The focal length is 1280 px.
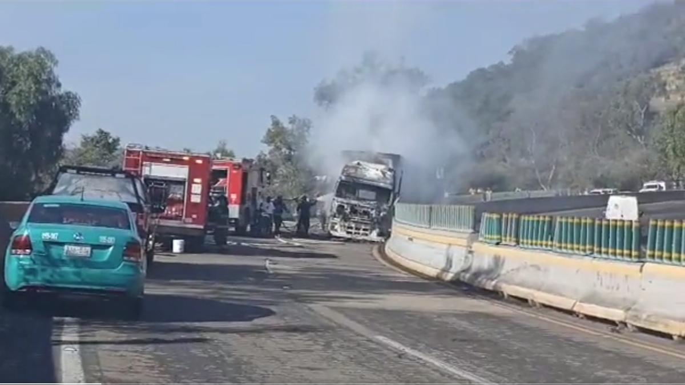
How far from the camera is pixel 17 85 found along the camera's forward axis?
2625 inches

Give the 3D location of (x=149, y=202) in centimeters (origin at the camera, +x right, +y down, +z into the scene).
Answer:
(-407, 21, 2697)

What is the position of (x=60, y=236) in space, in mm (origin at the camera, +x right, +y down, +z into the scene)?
(-3512, 547, 15875)

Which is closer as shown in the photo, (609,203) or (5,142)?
(609,203)

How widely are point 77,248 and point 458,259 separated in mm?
13415

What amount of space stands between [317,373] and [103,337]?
10.6 ft

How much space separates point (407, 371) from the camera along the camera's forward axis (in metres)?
12.4

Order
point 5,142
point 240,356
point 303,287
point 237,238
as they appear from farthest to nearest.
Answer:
point 5,142
point 237,238
point 303,287
point 240,356

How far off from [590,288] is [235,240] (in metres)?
25.6

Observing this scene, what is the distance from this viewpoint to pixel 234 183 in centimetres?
4762

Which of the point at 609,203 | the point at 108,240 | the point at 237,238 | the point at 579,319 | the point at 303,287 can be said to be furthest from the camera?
the point at 237,238

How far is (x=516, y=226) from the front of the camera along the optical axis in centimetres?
2388

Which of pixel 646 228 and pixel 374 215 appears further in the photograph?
pixel 374 215

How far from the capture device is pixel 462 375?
1221 cm

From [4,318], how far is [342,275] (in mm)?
12788

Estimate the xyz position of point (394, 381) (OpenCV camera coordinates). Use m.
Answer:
(0.47, 1.73, 11.70)

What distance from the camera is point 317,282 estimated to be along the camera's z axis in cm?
2508

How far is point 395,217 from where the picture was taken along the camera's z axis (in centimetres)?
4128

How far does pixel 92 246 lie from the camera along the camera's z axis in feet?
52.4

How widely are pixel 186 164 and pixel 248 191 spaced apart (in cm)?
1422

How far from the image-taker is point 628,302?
1795 cm

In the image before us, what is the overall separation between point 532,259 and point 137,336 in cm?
962

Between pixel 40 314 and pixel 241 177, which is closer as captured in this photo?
pixel 40 314
